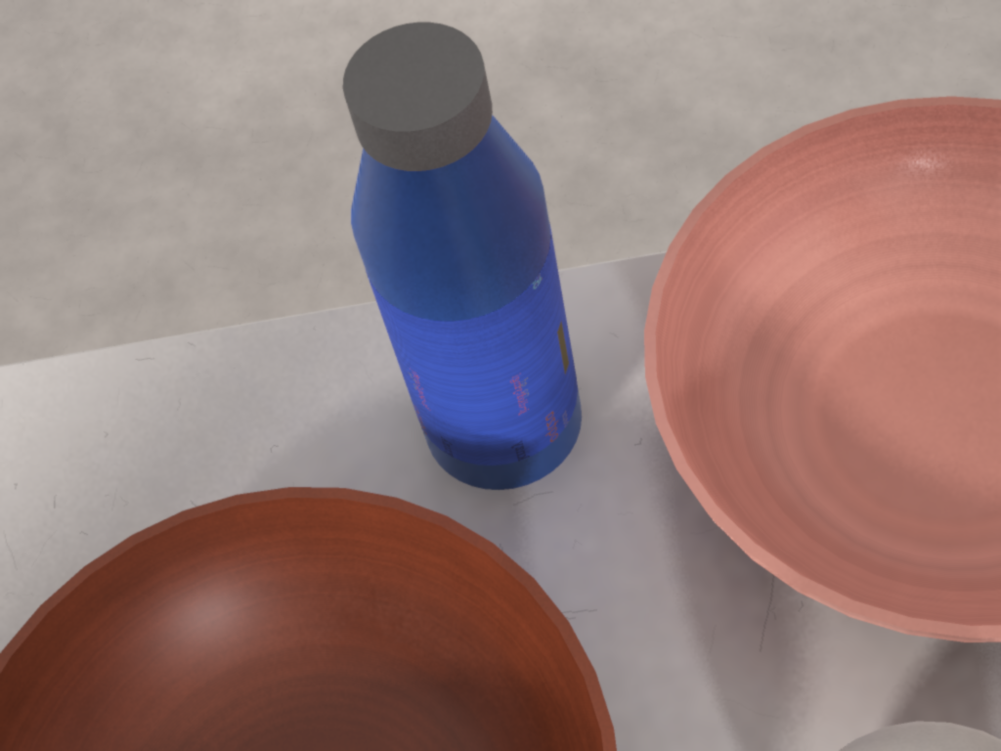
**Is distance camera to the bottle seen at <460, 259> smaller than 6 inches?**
No

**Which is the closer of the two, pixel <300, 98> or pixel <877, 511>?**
Pixel <877, 511>

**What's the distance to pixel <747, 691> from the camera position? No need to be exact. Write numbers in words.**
Sixteen inches

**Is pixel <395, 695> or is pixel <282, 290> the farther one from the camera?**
Pixel <282, 290>

